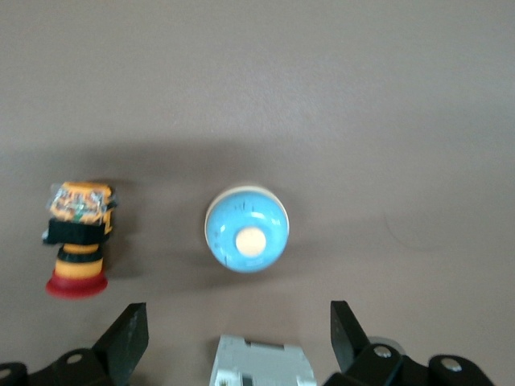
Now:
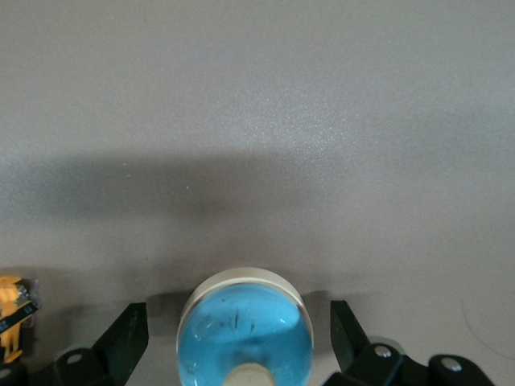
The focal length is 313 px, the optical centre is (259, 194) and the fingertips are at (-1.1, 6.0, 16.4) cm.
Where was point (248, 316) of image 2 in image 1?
[250, 204]
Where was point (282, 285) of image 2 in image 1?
[269, 193]
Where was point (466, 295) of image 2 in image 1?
[388, 206]
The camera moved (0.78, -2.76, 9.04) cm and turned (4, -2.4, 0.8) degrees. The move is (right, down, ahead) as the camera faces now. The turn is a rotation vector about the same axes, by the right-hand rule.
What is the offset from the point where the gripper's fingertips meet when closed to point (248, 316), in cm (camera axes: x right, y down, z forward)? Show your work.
Match in image 1: (250, 204)
Lens distortion: small
Corrected for the turn = (250, 204) rotated by (-4, 2.4, -0.8) degrees = (263, 226)
Disparity in y = 226 − 316 = -90 px
Pixels from centre = 226 − 194 = 32 px
Depth = (focal length × move down − pixels from centre × move ahead) / disparity = (313 × (-2.76) − 32 × 9.04) / (-90) = (-863.88 − 289.28) / (-90) = -1153.16 / (-90) = 12.8 cm
Right of the camera = (x − centre x) × depth / focal length = (248 − 259) × 12.8 / 313 = -0.4 cm
Down from the camera = (y − centre y) × depth / focal length = (316 − 194) × 12.8 / 313 = 5.0 cm
From the fingertips = (right, down, depth) − fingertips = (-0.4, 5.0, 12.8) − (-1.1, 6.0, 16.4) = (0.7, -1.0, -3.6) cm
Would closing now pinch that exact spot? maybe
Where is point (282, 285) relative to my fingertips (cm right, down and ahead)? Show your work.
Match in image 1: (269, 193)
Lens distortion: small
Corrected for the turn = (269, 193) rotated by (-4, 2.4, -0.8) degrees = (282, 215)
Disparity in y = 215 − 285 = -70 px
Pixels from centre = 215 − 194 = 21 px
Depth = (focal length × move down − pixels from centre × move ahead) / disparity = (313 × (-2.76) − 21 × 9.04) / (-70) = (-863.88 − 189.84) / (-70) = -1053.72 / (-70) = 15.1 cm
Right of the camera = (x − centre x) × depth / focal length = (282 − 259) × 15.1 / 313 = 1.1 cm
Down from the camera = (y − centre y) × depth / focal length = (285 − 194) × 15.1 / 313 = 4.4 cm
From the fingertips = (right, down, depth) − fingertips = (1.1, 4.4, 15.1) − (-1.1, 6.0, 16.4) = (2.2, -1.6, -1.3) cm
Would closing now pinch that exact spot? maybe
